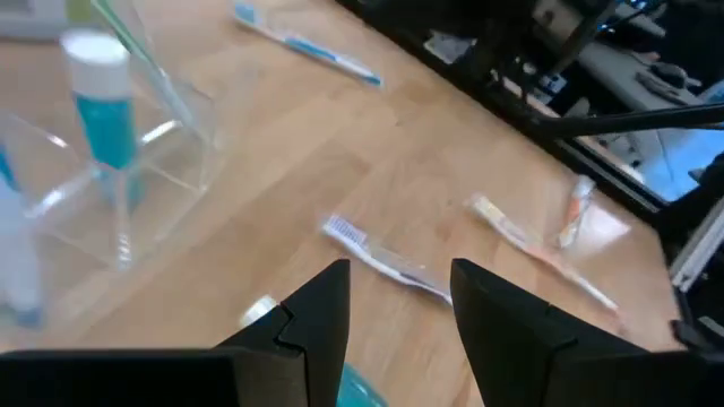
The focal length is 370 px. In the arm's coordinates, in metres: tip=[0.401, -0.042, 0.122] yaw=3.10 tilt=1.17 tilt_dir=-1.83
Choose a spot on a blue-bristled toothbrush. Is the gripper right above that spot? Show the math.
Blue-bristled toothbrush: pixel (328, 57)
Where the gripper would land: (276, 393)
Error right in the picture ≈ -0.007 m, ignoring height (the point only appears right of the landing spot because of the viewpoint)
Error up in the picture ≈ 0.357 m
Picture right, in the arm's axes = (cos(yaw), sin(yaw)) = (cos(3.10), sin(3.10)) = (-0.999, 0.042)
Picture up, in the arm's axes = (-sin(yaw), cos(yaw)) = (-0.042, -0.999)
Move = error right × picture right + error up × picture up = -0.007 × (-0.999, 0.042) + 0.357 × (-0.042, -0.999) = (-0.008, -0.357) m
New position = tip + move = (0.401, -0.042) + (-0.008, -0.357) = (0.393, -0.399) m
Length of the move = √((-0.008)² + (-0.357)²) = 0.357 m
Lined up (within 0.02 m)? 0.357 ≥ 0.02, so no
